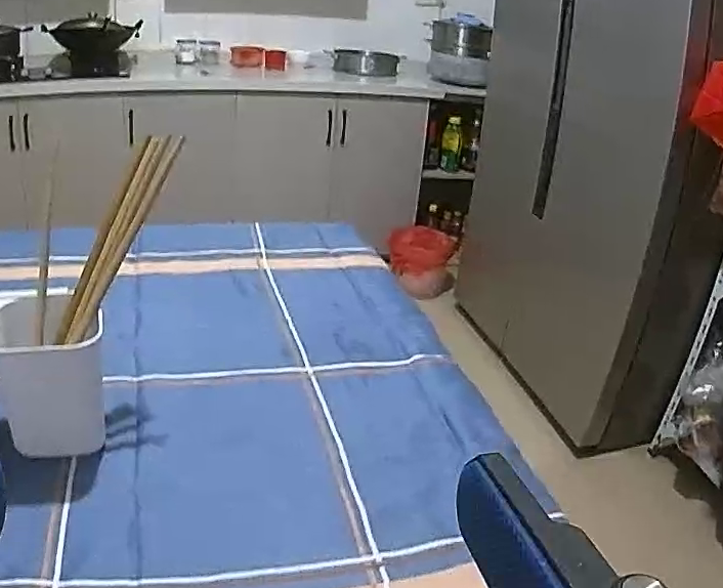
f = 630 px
nearer of the blue plaid tablecloth at pixel (202, 549) and the grey fridge at pixel (622, 109) = The blue plaid tablecloth
range to point (272, 37) = 263 cm
point (360, 154) camera range = 245 cm
point (0, 578)-point (82, 432) closer to camera = Point (0, 578)
point (631, 454) camera range = 172 cm
